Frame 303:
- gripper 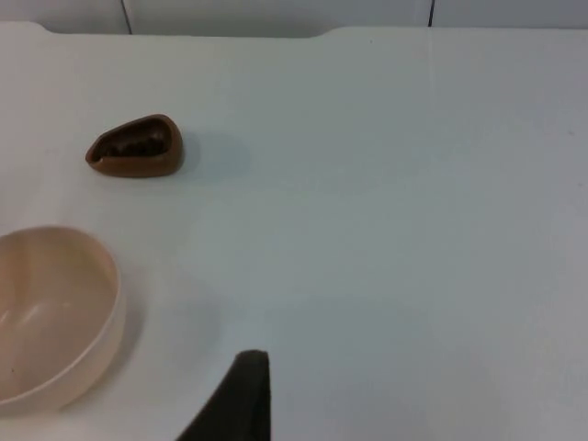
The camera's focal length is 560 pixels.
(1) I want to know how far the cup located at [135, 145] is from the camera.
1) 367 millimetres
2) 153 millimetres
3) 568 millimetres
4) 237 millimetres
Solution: 3
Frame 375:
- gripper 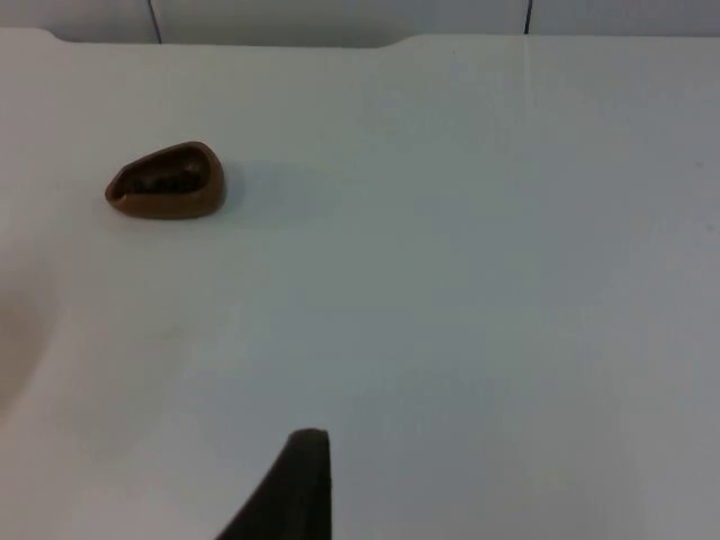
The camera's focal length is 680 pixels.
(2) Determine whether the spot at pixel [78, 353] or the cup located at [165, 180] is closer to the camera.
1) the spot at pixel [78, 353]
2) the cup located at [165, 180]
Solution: 1
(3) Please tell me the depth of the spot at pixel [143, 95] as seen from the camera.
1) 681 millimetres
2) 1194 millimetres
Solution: 1
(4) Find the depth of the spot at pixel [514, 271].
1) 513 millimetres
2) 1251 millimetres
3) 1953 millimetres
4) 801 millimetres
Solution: 1
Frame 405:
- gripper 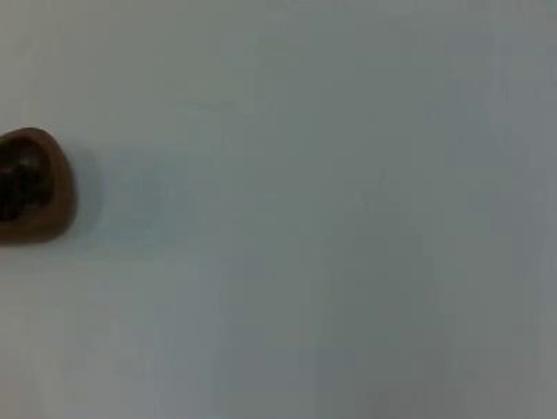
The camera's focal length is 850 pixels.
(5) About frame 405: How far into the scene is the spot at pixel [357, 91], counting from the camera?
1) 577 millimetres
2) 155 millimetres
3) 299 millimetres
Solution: 1
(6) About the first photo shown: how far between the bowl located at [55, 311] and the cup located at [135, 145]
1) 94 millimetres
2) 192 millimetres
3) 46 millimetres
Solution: 2
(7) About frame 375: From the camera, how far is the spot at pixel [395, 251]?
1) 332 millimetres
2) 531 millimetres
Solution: 2
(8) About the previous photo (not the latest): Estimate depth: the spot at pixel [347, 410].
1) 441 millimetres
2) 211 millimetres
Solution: 1
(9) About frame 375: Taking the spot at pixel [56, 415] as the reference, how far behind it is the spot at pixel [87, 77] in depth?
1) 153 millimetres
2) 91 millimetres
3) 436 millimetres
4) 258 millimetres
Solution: 4
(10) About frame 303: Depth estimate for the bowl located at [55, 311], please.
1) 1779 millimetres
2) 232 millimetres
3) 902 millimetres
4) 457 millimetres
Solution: 4
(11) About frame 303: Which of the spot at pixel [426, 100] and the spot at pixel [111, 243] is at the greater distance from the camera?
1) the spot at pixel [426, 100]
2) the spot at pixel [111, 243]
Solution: 1
